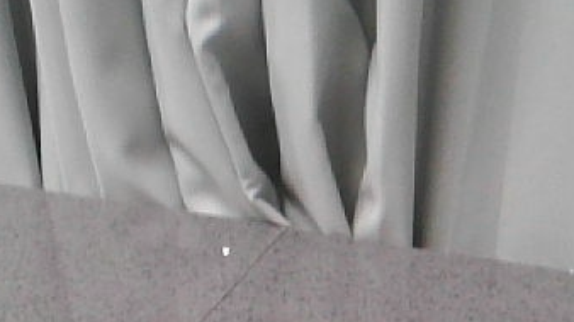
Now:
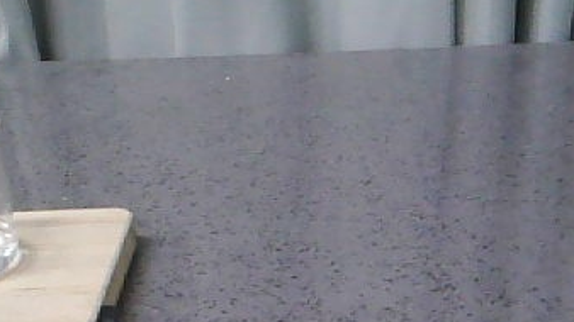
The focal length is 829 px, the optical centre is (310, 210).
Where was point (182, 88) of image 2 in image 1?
out of view
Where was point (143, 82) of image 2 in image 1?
[552, 321]
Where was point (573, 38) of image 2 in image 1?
out of view
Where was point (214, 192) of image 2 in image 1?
out of view
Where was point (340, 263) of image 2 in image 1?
out of view
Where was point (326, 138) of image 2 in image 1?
out of view
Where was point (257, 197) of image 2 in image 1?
out of view
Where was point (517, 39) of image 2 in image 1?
out of view
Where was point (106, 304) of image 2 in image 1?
out of view
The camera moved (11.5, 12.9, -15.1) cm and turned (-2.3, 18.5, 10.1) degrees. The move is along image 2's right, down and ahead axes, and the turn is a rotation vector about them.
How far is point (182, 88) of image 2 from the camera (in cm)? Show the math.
Match in image 1: out of view, so can't triangulate
Estimated depth ≈ 61.3 cm
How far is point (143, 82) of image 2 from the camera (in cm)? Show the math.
Match in image 1: (552, 321)
Lens distortion: small
With the camera's turn undone = (552, 321) rotated by (2.3, -18.5, -10.1) degrees = (291, 264)
Shift in y = 264 - 82 = 182 px
Pixels from centre = 264 - 210 = 54 px
Depth = (focal length * move down - pixels from centre * move ahead) / shift = (829 * 12.9 - 54 * (-15.1)) / 182 = (10694.1 - (-815.4)) / 182 = 11509.5 / 182 = 63.2 cm
